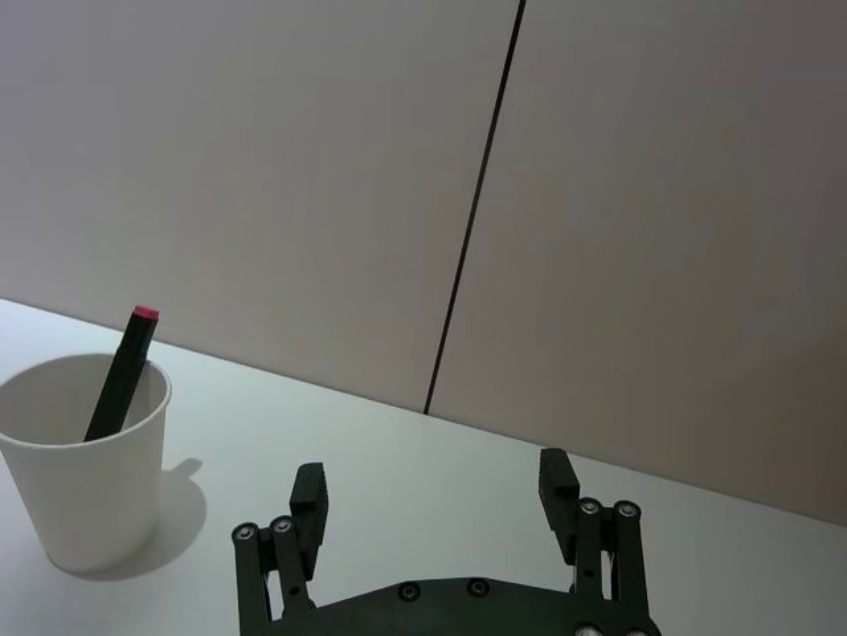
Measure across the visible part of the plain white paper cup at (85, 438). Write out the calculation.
Actual span ≈ 13.5 cm
Endpoints: (85, 355), (85, 571)
Span in pixels = 571 - 355 = 216 px
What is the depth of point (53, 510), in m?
0.29
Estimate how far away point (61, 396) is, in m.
0.32
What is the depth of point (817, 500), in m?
0.47
